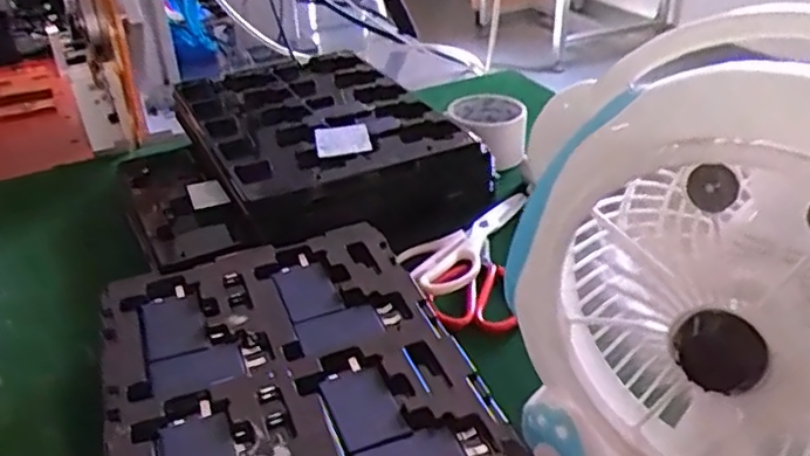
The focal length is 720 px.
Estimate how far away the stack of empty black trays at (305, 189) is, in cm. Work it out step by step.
Edge pixels: (202, 155), (489, 157)
Real span ~ 30.5 cm
Span in pixels = sqrt((489 - 202)**2 + (157 - 155)**2) = 287 px
Depth = focal length * real span / span in pixels = 720 * 30.5 / 287 = 76.5 cm
